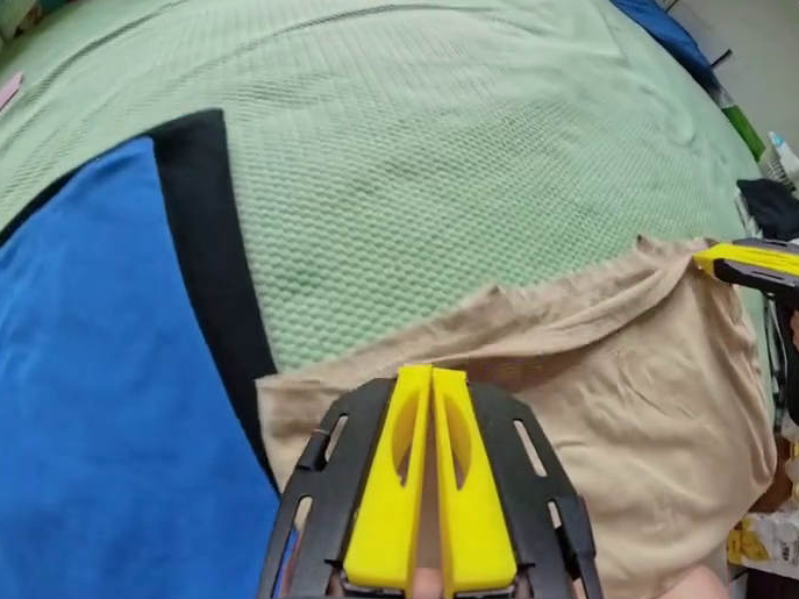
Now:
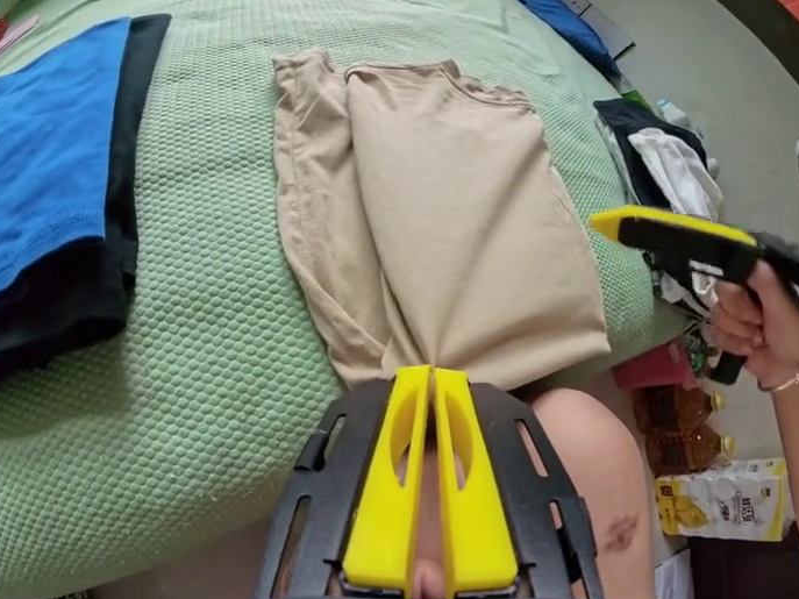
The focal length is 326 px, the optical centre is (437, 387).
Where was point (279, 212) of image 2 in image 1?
hidden
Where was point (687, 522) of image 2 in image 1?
[750, 555]
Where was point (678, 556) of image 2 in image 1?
[736, 581]
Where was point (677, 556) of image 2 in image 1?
[735, 581]
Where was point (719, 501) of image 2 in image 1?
[782, 543]
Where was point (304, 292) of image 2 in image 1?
hidden
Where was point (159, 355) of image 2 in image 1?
out of view
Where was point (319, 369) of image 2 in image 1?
out of view
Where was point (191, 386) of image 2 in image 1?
out of view
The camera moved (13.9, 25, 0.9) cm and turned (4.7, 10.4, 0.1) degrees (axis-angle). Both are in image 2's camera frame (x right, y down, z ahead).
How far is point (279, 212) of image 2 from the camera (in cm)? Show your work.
In image 1: hidden, so can't triangulate
Depth by eye ~ 21.2 cm
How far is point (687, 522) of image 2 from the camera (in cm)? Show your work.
In image 1: (750, 555)
Lens distortion: too large to triangulate
Depth by eye ~ 108.4 cm
